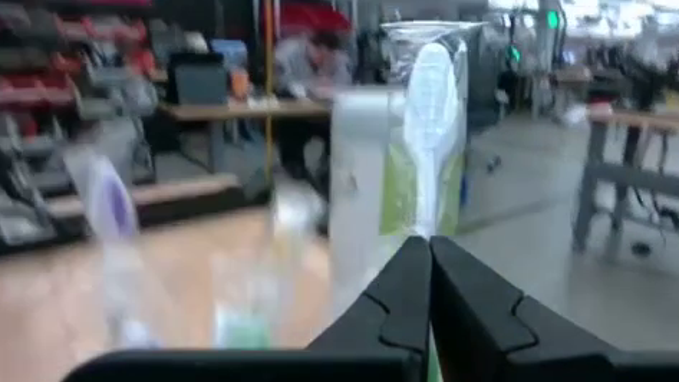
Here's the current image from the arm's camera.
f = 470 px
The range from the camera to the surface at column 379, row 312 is 0.07m.
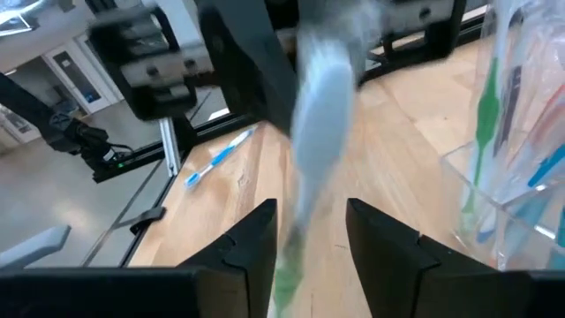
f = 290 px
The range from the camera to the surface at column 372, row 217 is 0.09m.
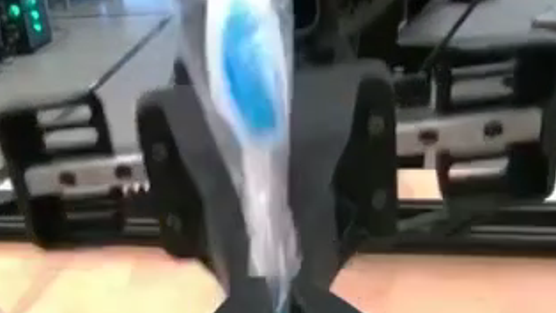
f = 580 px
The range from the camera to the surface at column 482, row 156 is 0.20m.
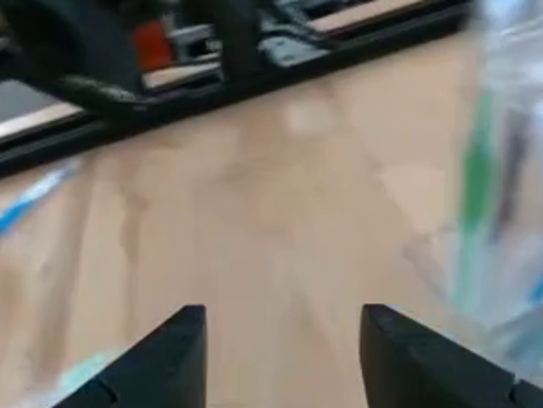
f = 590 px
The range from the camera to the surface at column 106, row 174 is 0.56m.
